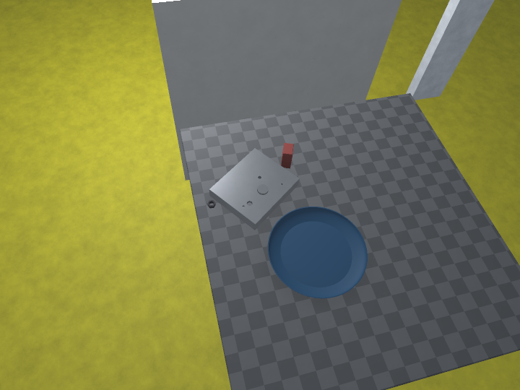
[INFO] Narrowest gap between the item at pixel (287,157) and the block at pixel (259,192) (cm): 1.5 centimetres
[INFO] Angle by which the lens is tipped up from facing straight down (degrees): 33 deg
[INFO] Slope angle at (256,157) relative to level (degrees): 0 deg
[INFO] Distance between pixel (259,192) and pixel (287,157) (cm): 13.8 centimetres
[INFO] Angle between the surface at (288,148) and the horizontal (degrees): 0 deg
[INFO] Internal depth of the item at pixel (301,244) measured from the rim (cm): 2.0 centimetres
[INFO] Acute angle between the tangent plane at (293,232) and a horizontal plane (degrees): 1 deg
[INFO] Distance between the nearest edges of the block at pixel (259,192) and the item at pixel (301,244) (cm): 3.6 centimetres
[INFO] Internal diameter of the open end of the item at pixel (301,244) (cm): 24.6 centimetres
